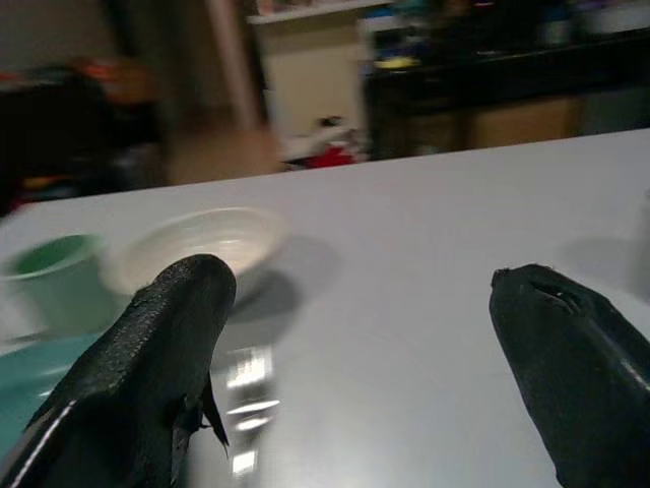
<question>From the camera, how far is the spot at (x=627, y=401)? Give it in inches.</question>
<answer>2.4 inches.</answer>
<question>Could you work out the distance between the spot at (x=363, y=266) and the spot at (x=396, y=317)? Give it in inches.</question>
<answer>3.4 inches.</answer>
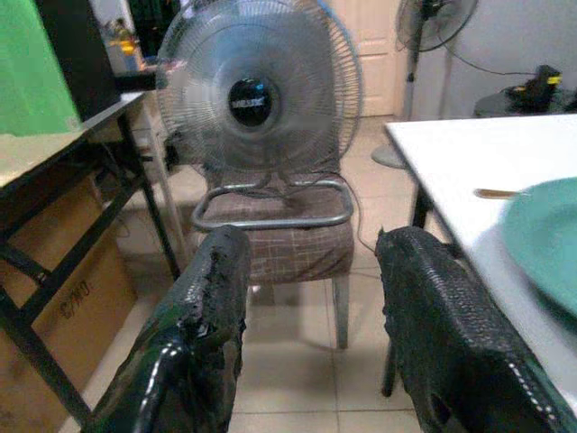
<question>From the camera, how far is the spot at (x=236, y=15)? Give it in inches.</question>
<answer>26.8 inches.</answer>
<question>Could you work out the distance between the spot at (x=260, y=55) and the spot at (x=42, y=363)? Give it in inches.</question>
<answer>27.3 inches.</answer>
